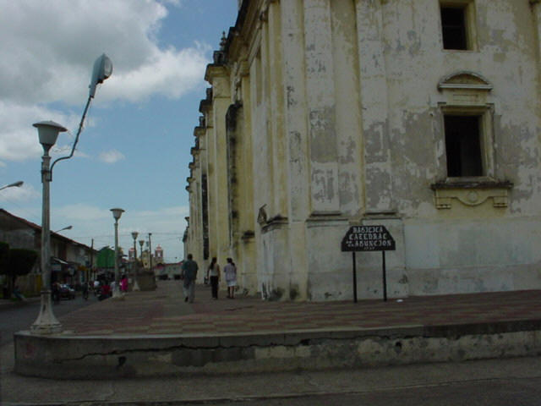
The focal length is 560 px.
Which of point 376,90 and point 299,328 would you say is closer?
point 299,328

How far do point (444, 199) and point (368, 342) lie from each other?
9156 mm

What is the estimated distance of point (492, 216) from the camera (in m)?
16.5

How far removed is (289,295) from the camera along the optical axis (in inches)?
618

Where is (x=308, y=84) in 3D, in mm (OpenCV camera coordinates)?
(1091, -3369, 15820)

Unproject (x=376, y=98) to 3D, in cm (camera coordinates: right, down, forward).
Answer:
(306, -301, 1606)

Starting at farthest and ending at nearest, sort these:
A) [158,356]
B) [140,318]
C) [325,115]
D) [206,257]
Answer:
[206,257]
[325,115]
[140,318]
[158,356]

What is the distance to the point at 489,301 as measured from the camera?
1321cm

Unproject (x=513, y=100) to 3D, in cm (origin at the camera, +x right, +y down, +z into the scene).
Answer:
(747, -316, 1714)

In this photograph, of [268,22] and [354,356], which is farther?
[268,22]

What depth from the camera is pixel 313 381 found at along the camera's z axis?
7305 mm

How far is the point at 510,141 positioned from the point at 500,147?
0.43 meters

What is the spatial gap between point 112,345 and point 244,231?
16.0m

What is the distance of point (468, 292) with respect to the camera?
1598cm

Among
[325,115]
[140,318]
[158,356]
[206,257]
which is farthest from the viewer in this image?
[206,257]

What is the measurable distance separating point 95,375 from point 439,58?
13.7 meters

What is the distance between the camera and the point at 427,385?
6.94 meters

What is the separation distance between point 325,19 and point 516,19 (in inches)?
249

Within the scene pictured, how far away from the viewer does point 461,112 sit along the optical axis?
16984 mm

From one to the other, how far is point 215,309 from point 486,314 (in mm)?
7174

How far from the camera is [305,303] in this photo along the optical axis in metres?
14.7

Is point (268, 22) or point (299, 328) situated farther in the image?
point (268, 22)

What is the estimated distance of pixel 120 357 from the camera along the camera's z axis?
7.63 m
